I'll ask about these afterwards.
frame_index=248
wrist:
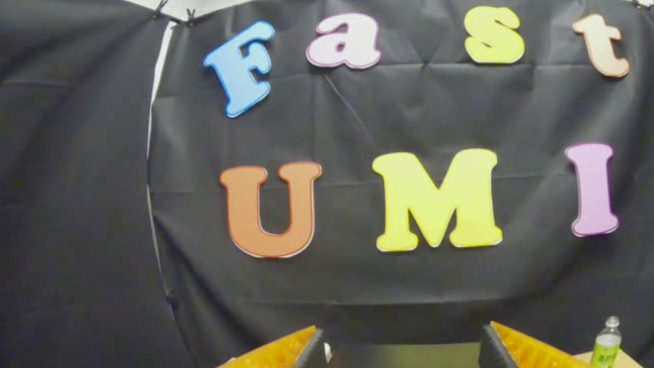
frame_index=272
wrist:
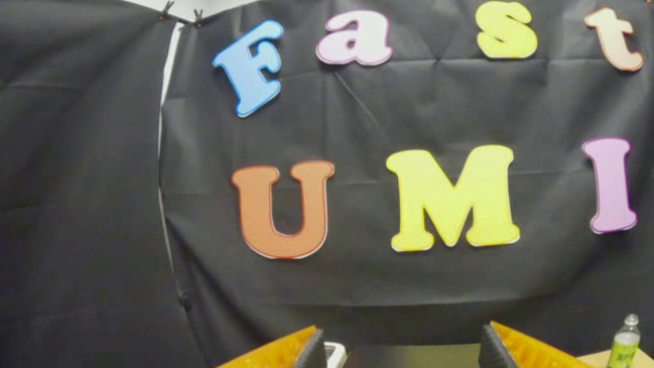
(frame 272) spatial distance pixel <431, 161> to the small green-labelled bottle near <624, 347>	72.5 centimetres.
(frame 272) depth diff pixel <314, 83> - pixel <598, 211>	30.7 centimetres.
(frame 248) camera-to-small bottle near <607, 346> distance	39.3 centimetres.
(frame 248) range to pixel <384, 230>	85.6 centimetres.
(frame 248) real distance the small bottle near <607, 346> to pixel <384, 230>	66.1 centimetres.
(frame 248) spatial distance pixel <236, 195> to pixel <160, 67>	69.0 centimetres.
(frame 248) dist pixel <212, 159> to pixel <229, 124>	13.9 centimetres.
